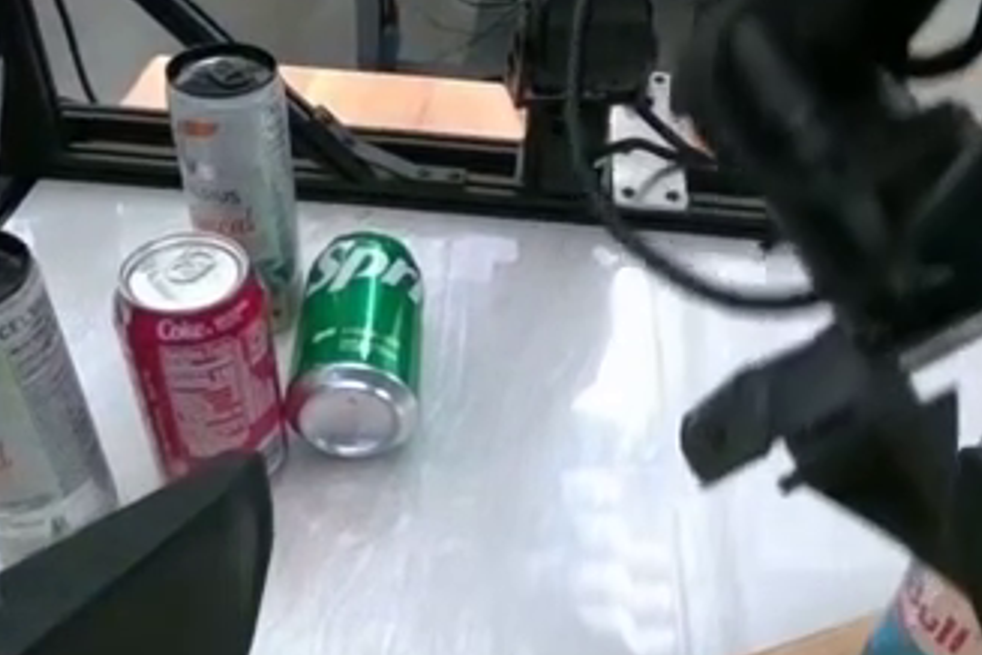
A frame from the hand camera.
**Moving sideways, through which edge could the lid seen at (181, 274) leave the frame after the shorter trip: left or right?**
left

**If the camera wanted to lean toward the lid, which way would it lean, right or left?**
left

